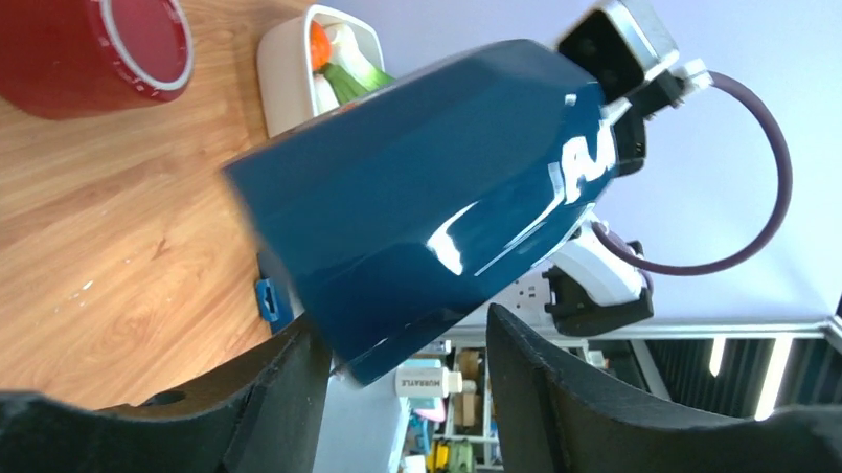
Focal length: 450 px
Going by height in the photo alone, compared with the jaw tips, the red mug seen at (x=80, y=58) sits higher.
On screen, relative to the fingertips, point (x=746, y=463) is lower.
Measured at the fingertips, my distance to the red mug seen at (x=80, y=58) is 23.3 cm.
